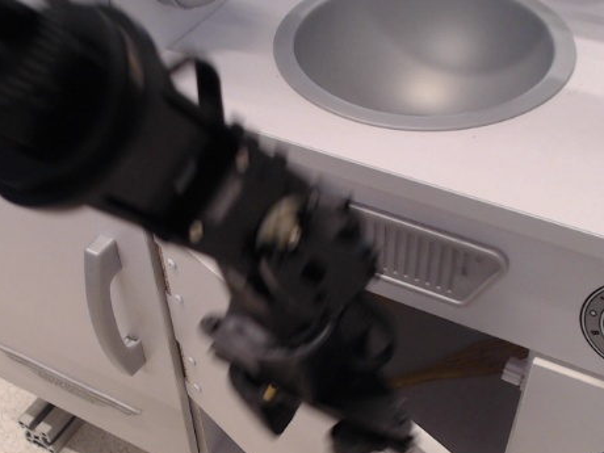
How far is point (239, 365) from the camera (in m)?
0.356
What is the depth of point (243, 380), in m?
0.352
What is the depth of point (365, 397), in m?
0.320
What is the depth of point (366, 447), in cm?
33.5
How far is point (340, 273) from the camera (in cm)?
26.3
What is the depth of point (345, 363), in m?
0.330
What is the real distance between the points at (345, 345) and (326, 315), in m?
0.053
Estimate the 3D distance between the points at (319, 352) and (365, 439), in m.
0.049
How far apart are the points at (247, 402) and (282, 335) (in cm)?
9.7
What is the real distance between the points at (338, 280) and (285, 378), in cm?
6.7
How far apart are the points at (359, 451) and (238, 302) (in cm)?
8.8
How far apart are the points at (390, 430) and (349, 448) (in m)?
0.026
